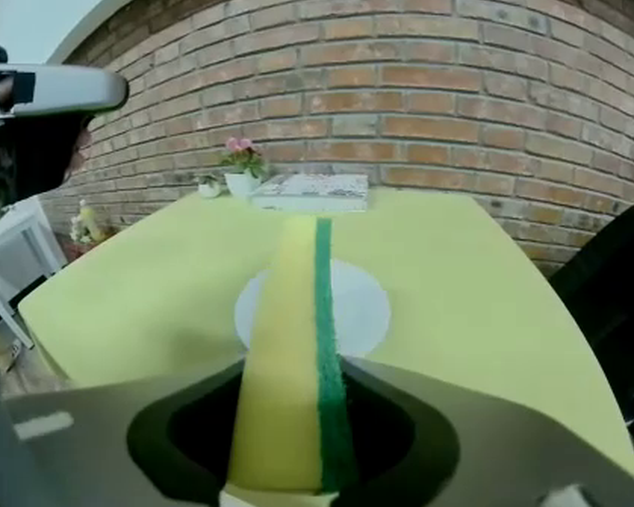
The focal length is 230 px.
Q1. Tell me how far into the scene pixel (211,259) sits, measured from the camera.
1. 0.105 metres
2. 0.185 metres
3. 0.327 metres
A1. 3. 0.327 metres

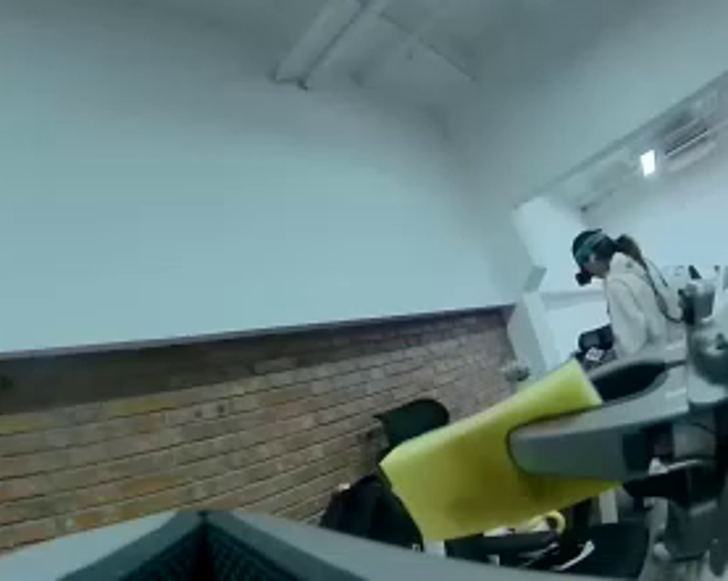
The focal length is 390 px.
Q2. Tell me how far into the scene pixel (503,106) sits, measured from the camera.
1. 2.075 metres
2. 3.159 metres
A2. 2. 3.159 metres

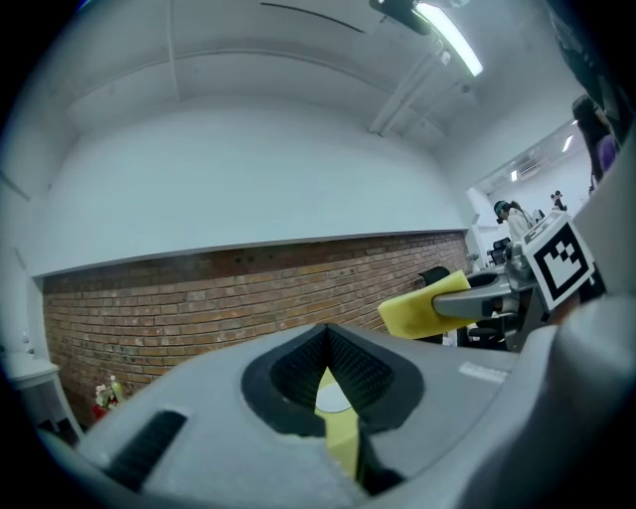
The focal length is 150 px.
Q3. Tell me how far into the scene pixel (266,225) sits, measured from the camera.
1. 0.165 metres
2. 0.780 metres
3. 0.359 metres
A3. 2. 0.780 metres

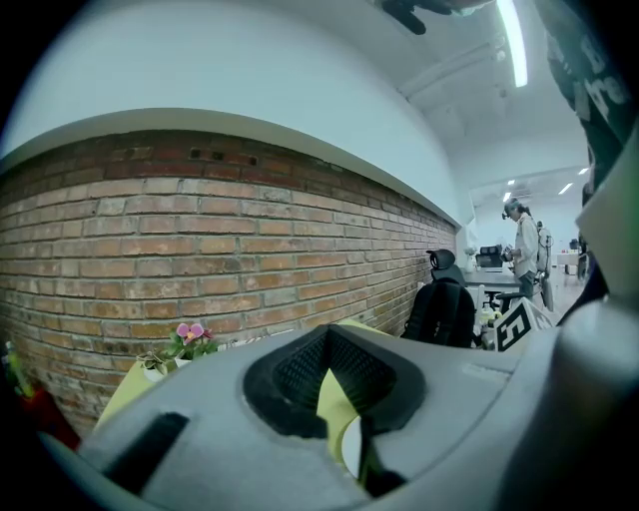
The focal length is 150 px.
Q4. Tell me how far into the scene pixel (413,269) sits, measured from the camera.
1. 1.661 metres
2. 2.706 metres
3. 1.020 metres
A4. 3. 1.020 metres

